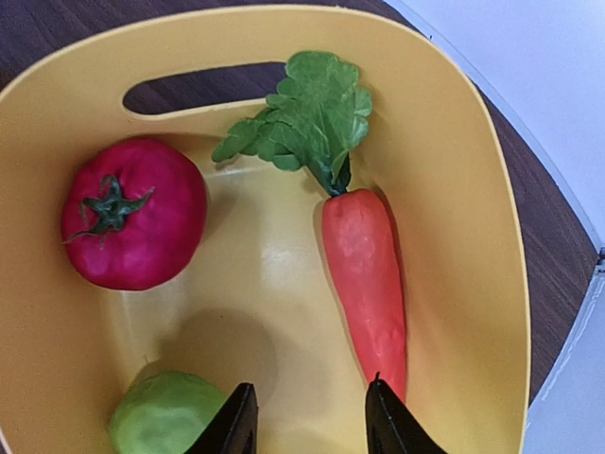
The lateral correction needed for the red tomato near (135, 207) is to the left.
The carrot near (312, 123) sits 0.129 meters from the gripper's fingertips.
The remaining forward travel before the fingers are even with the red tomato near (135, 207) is 0.056 meters.
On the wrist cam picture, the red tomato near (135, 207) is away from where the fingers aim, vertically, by 0.043 meters up.
